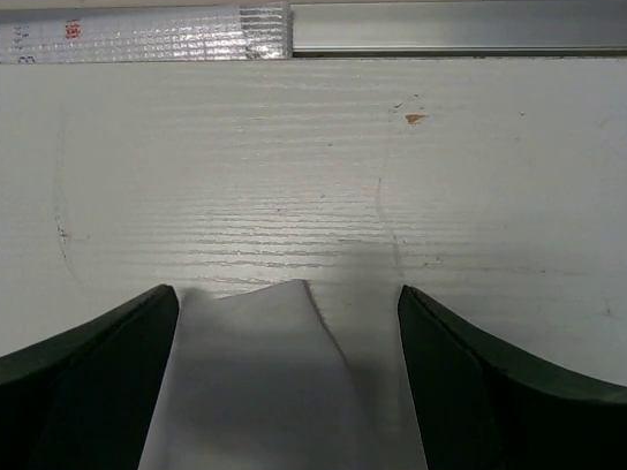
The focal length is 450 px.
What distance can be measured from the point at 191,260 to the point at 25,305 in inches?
2.51

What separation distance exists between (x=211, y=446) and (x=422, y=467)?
70mm

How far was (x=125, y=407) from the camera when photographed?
105 millimetres

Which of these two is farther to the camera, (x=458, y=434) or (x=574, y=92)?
(x=574, y=92)

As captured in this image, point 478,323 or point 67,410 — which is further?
point 478,323

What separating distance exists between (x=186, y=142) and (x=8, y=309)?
88mm

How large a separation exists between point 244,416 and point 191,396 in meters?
0.019

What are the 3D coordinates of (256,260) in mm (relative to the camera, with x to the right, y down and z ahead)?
(-20, 9, 155)

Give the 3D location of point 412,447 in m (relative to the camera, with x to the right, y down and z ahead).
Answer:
(0.032, 0.069, 0.145)

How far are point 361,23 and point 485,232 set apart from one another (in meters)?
0.089

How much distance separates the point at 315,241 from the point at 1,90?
5.20 inches

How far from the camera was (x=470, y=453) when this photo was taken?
0.086m

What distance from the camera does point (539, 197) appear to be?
0.150m

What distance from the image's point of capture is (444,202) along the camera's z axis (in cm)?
15.2

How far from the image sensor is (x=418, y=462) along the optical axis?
0.474 ft

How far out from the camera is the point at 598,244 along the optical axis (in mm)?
147

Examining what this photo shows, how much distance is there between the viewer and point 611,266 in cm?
14.6

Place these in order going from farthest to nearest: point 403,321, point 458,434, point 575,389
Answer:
point 403,321 → point 458,434 → point 575,389

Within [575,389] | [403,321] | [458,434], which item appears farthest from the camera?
[403,321]

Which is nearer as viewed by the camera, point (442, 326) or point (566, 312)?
point (442, 326)

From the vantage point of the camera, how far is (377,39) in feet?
0.545

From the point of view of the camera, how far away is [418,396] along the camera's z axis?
0.124 m

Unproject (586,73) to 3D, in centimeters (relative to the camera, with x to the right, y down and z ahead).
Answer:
(9.2, -5.4, 15.3)
